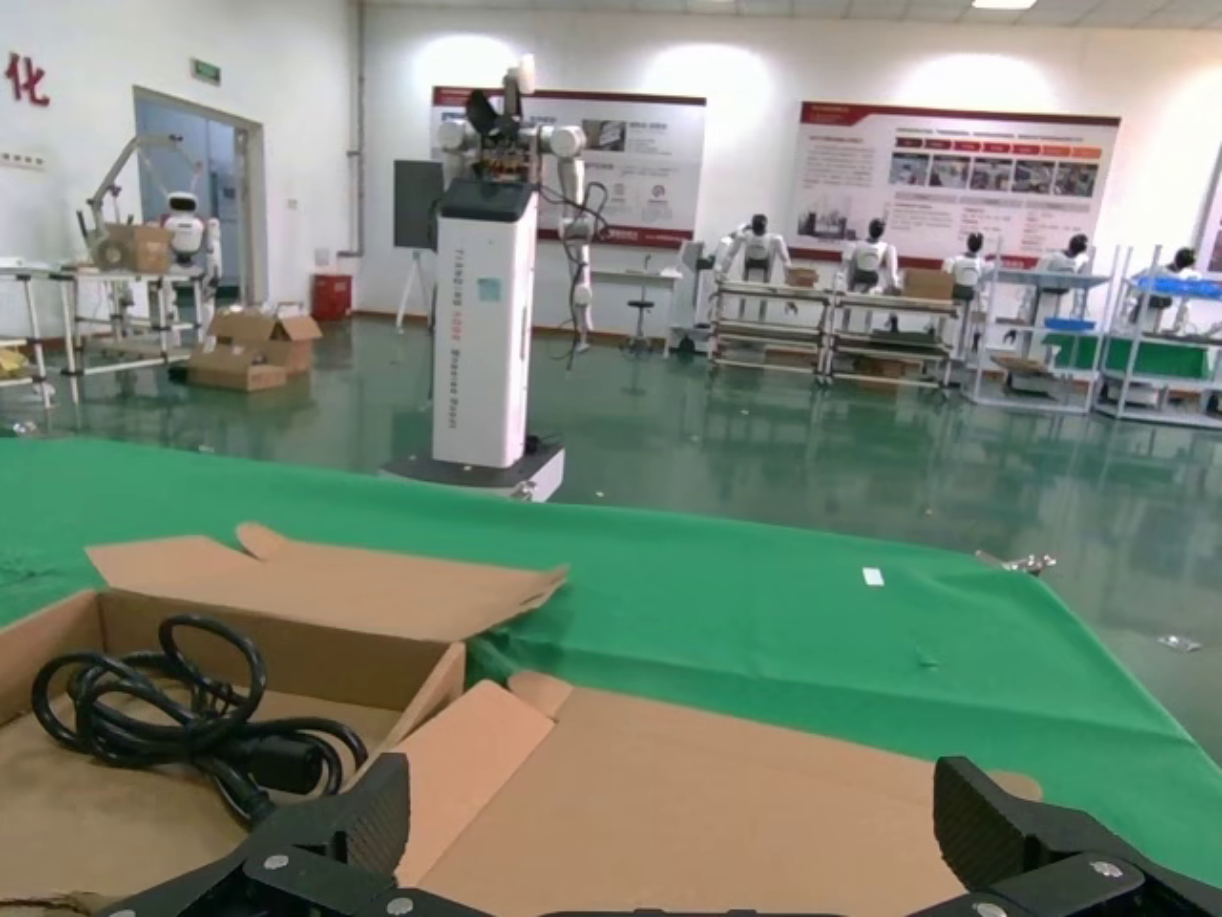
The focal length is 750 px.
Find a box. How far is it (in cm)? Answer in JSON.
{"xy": [134, 247], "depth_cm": 423.9}
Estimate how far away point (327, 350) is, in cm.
587.4
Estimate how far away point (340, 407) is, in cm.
431.3
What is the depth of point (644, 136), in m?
6.50
